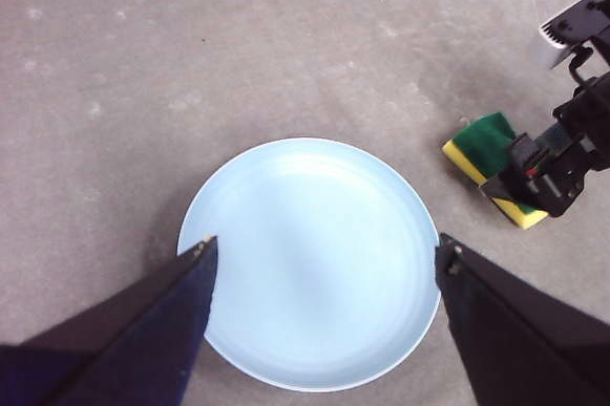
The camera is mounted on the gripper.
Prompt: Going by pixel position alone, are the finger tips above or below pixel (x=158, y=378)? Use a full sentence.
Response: In the photo, the finger tips are above pixel (x=158, y=378).

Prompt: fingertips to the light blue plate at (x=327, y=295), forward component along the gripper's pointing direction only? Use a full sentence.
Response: The forward distance from the fingertips along the gripper's pointing direction to the light blue plate at (x=327, y=295) is 20.5 cm.

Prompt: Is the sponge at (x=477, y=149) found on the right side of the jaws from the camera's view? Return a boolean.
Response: true

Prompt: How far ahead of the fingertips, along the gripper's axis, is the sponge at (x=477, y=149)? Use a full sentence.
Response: Depth-wise, along the approach, the sponge at (x=477, y=149) lies in front of the fingers by 30.9 cm.

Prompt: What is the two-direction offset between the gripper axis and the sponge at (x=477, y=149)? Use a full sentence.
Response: Aligning the claw with the sponge at (x=477, y=149) in the end effector's frame takes 13.7 cm right and 7.8 cm down.

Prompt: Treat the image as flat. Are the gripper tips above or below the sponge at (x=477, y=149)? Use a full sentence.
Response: In the image, the gripper tips are below the sponge at (x=477, y=149).

